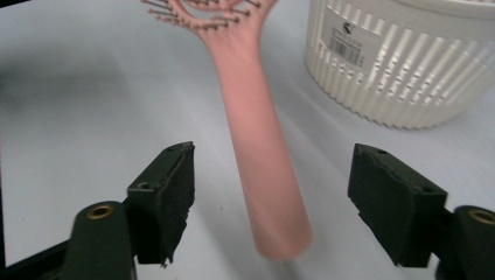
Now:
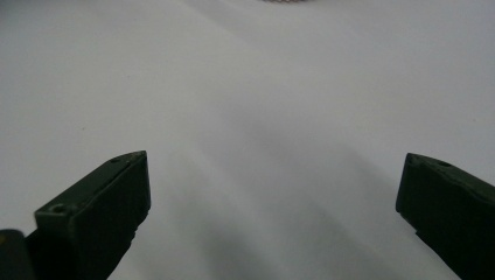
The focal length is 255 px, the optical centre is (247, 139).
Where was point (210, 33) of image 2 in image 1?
[310, 162]
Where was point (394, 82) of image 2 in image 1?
out of view
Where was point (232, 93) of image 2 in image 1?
[338, 267]
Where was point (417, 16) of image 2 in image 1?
out of view
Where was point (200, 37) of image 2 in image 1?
[299, 167]
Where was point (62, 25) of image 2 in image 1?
[156, 117]
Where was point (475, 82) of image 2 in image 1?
out of view
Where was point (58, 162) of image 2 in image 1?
out of view
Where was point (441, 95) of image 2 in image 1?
out of view
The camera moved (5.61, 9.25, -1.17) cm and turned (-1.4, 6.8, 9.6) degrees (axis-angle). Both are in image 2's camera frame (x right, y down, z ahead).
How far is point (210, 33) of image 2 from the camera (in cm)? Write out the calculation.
Same point in image 1: (310, 162)
Lens distortion: small
With the camera's turn undone = (310, 162) rotated by (1.4, -6.8, -9.6) degrees = (281, 147)
Parallax in y = 147 - 33 = 114 px
Pixels from centre = 147 - 139 = 8 px
Depth = (focal length * move down - pixels from centre * move ahead) / parallax = (255 * 9.25 - 8 * (-1.17)) / 114 = (2358.75 - (-9.36)) / 114 = 2368.11 / 114 = 20.8 cm
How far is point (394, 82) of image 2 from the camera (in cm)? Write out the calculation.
Same point in image 1: out of view, so can't triangulate
Estimated depth: about 16.7 cm
